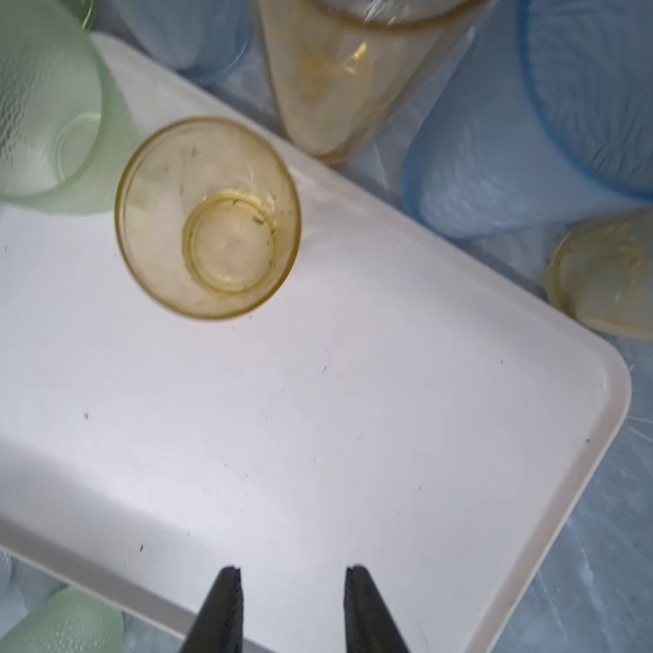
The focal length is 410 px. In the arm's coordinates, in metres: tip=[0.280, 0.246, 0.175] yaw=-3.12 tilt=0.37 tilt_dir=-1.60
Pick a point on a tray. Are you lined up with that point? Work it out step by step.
Tray: at (299, 442)
Going straight down, the gripper lands at: (290, 414)
Gap right in the image ≈ 0.005 m
Gap up in the image ≈ -0.017 m
Image right, in the arm's axes = (cos(yaw), sin(yaw)) = (cos(-3.12), sin(-3.12)) = (-1.000, -0.022)
Image up, in the arm's axes = (-sin(yaw), cos(yaw)) = (0.022, -1.000)
Move = gap right · image right + gap up · image up = 0.005 · (-1.000, -0.022) + (-0.017) · (0.022, -1.000) = (-0.005, 0.017) m
Target = tip + move = (0.280, 0.246) + (-0.005, 0.017) = (0.275, 0.263) m
Length of the move = √((-0.005)² + 0.017²) = 0.018 m
Lined up (within 0.02 m)? 0.018 < 0.02, so yes
